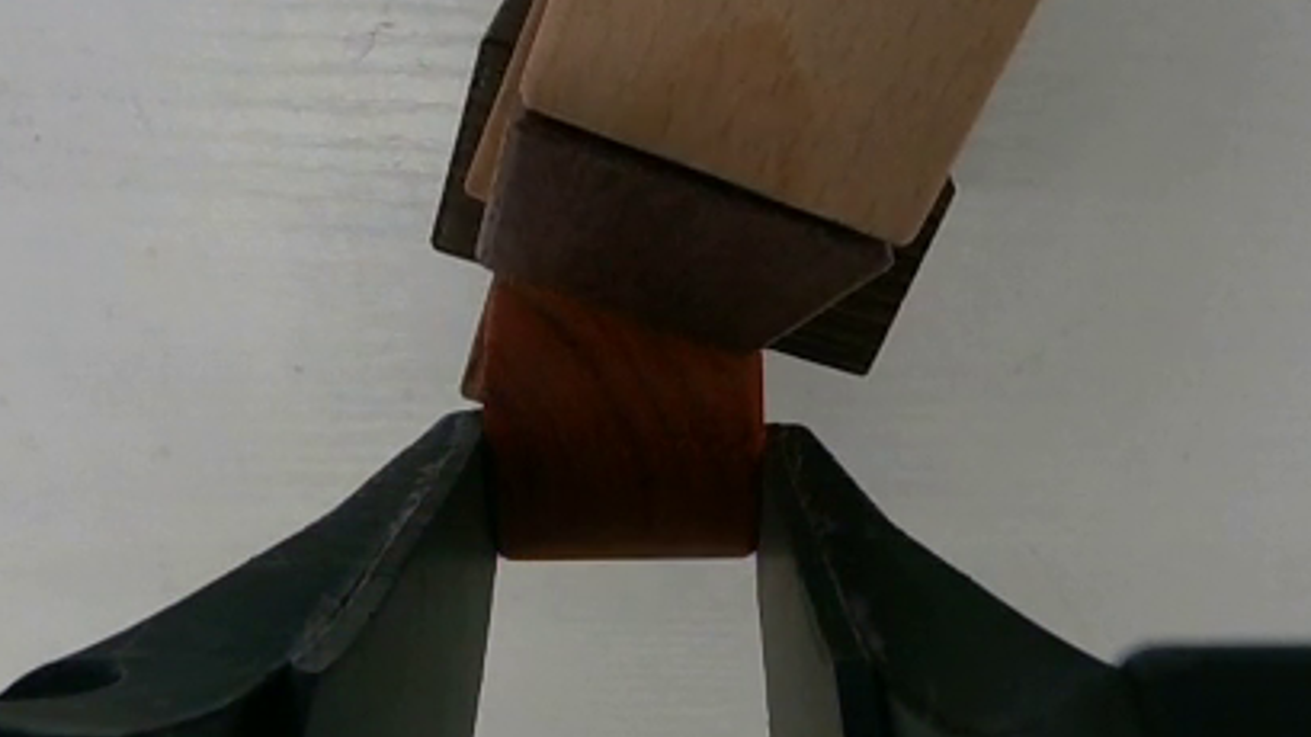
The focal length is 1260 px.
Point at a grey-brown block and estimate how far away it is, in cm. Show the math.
Position in the image: (601, 222)
Edges: (497, 187), (825, 307)
Apparent size = √((825 − 497)² + (307 − 187)²) = 349 px
Actual size ≈ 2.9 cm
Depth = focal length × actual size ÷ apparent size = 1260 × 2.9 ÷ 349 = 10.5 cm
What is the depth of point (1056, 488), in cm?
21.0
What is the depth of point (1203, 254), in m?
0.188
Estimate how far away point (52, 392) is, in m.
0.209
